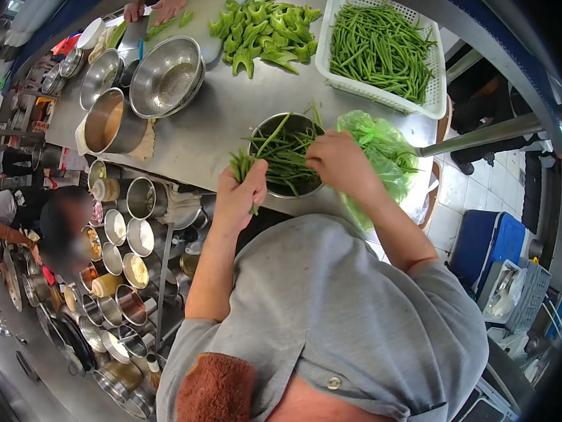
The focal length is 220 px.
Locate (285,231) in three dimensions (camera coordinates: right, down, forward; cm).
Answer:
(0.9, 3.6, 37.1)

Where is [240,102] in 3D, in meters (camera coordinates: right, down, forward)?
(-0.095, -0.268, 0.476)

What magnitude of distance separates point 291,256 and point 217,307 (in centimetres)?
17.3

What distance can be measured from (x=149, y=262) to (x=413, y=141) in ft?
2.737

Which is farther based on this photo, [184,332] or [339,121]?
[339,121]

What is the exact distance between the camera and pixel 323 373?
0.465 feet

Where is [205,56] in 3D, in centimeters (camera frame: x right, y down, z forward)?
(-19.4, -43.2, 45.8)

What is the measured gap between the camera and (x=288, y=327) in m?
0.200

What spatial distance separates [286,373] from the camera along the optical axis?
14.5 cm

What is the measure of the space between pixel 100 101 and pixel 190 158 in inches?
14.48

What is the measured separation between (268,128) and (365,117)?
21.4 centimetres

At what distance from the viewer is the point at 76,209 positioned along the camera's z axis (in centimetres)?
59.4

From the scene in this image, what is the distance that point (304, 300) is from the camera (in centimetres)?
21.8

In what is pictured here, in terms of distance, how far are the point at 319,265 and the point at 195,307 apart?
0.234 m

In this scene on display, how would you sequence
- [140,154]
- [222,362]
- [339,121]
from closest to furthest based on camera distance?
[222,362] < [339,121] < [140,154]

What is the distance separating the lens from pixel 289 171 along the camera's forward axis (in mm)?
429

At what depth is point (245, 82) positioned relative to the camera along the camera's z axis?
18.49 inches

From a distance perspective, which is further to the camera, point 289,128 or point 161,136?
point 161,136

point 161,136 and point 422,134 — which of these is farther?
point 161,136

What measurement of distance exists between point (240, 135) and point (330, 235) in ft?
1.032

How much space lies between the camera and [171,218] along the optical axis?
558mm

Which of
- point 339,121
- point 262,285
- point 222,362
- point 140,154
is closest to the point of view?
point 222,362

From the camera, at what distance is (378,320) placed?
0.178 m
